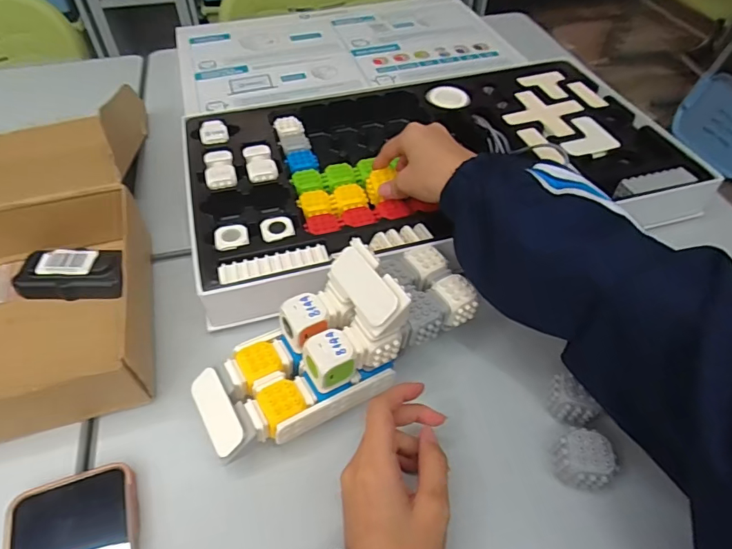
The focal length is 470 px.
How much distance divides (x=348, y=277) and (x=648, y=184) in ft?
1.166

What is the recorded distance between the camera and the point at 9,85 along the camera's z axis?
2.427 feet

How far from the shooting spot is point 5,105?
74.9 centimetres

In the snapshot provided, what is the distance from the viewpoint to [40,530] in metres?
0.323

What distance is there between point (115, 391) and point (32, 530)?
108mm

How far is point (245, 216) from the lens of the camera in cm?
46.1

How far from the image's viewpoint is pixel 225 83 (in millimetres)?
713

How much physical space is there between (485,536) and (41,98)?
35.44 inches

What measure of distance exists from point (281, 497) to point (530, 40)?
0.865m

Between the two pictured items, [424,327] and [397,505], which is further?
[424,327]

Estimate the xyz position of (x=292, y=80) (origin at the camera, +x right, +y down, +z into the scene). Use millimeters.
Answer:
(-114, -298, 716)

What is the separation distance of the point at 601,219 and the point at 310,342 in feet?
0.716

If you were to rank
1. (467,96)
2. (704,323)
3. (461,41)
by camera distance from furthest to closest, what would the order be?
1. (461,41)
2. (467,96)
3. (704,323)

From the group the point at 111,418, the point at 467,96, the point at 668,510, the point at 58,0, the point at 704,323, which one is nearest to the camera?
the point at 704,323

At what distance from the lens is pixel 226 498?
0.350 meters

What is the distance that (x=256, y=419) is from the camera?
337 mm

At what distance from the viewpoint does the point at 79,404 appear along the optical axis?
0.382m

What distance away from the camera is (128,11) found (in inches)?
60.42

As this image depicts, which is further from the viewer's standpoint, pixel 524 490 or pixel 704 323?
pixel 524 490

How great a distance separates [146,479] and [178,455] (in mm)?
27

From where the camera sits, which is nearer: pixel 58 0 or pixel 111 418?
pixel 111 418

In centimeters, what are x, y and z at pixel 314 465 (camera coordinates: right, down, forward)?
(-4.0, 14.8, 36.0)

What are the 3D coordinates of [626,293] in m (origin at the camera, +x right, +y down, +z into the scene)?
(0.158, 0.012, 0.290)
